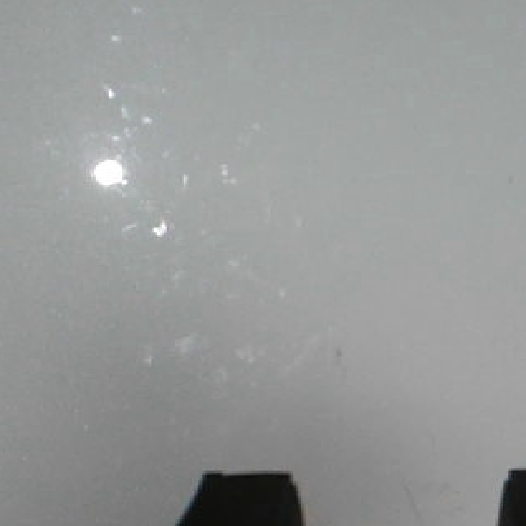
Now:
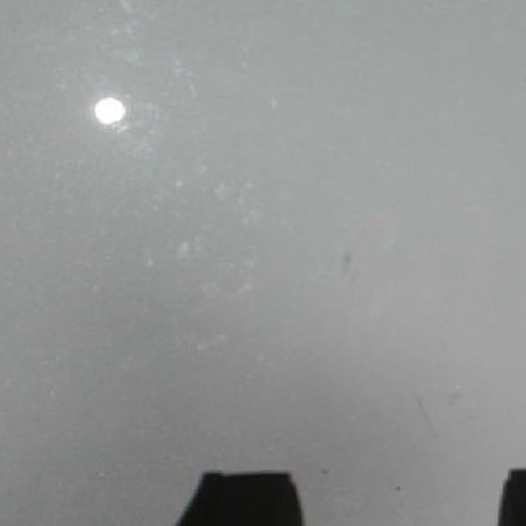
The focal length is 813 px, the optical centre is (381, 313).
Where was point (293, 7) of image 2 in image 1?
[285, 111]
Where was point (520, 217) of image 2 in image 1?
[504, 310]
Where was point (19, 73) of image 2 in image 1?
[22, 178]
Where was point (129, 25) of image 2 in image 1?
[129, 131]
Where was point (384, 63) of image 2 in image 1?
[372, 164]
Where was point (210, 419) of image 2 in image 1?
hidden
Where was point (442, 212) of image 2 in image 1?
[429, 306]
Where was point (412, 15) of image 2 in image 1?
[399, 118]
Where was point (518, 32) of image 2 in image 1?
[499, 132]
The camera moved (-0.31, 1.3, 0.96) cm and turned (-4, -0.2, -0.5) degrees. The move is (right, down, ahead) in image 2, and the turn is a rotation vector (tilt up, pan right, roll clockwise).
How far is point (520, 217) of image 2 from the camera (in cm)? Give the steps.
Match in image 1: (504, 310)
Lens distortion: small
With the camera's turn undone = (504, 310) rotated by (4, 0.2, 0.5) degrees = (508, 254)
Parallax in y = 254 − 217 = 37 px
Pixels from centre = 254 − 313 = -59 px
Depth = (focal length × move down − pixels from centre × move ahead) / parallax = (813 × 1.3 − (-59) × 0.96) / 37 = (1056.9 − (-56.64)) / 37 = 1113.54 / 37 = 30.1 cm
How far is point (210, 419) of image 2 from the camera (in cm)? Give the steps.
Match in image 1: hidden, so can't triangulate
Depth ≈ 27.2 cm
